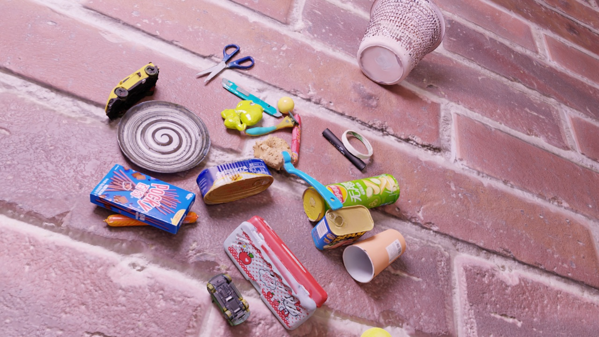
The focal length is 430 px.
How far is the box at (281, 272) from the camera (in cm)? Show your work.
Edge pixels: (236, 228), (310, 316)
True span across the line of sight ≈ 20.8 cm
Span in pixels = √((310 - 236)² + (316 - 228)²) = 115 px
Depth = focal length × true span / span in pixels = 430 × 20.8 / 115 = 77.8 cm
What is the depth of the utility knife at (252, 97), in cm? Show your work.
Edge pixels: (221, 81), (280, 116)
True span across the line of sight ≈ 16.1 cm
Span in pixels = √((280 - 221)² + (116 - 81)²) = 69 px
Depth = focal length × true span / span in pixels = 430 × 16.1 / 69 = 100.3 cm
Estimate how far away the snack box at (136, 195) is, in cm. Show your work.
Edge pixels: (99, 181), (186, 214)
True span across the line of sight ≈ 16.4 cm
Span in pixels = √((186 - 99)² + (214 - 181)²) = 93 px
Depth = focal length × true span / span in pixels = 430 × 16.4 / 93 = 75.8 cm
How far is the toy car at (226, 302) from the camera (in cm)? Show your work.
Edge pixels: (213, 276), (243, 321)
True span across the line of sight ≈ 9.2 cm
Span in pixels = √((243 - 213)² + (321 - 276)²) = 54 px
Depth = focal length × true span / span in pixels = 430 × 9.2 / 54 = 73.3 cm
